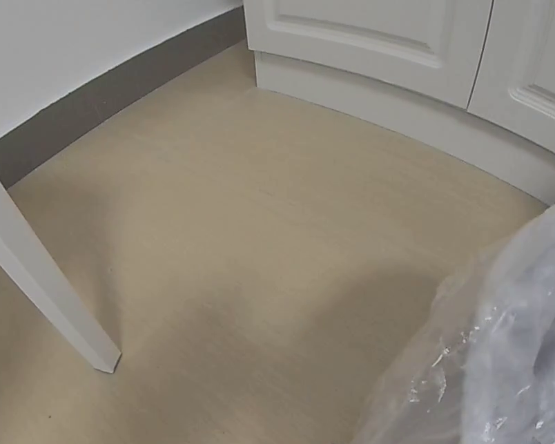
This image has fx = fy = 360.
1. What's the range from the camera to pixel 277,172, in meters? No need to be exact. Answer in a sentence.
As far as I can tell, pixel 277,172 is 0.55 metres from the camera.
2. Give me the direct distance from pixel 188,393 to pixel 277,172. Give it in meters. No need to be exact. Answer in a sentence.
Pixel 188,393 and pixel 277,172 are 0.35 metres apart.
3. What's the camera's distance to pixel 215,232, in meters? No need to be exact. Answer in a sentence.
In this image, the depth of pixel 215,232 is roughly 0.46 metres.
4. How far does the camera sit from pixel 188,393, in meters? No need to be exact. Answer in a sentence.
Measured from the camera, pixel 188,393 is 0.31 metres away.
